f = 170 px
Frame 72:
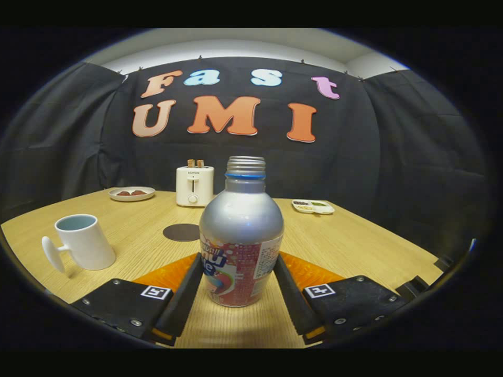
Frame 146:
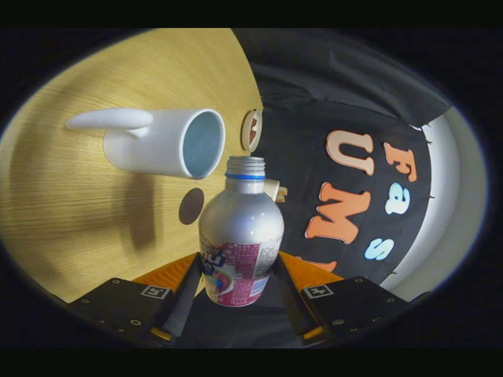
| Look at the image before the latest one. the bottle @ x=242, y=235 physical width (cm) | 6.2 |
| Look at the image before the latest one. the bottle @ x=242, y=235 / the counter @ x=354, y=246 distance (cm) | 36.1 |
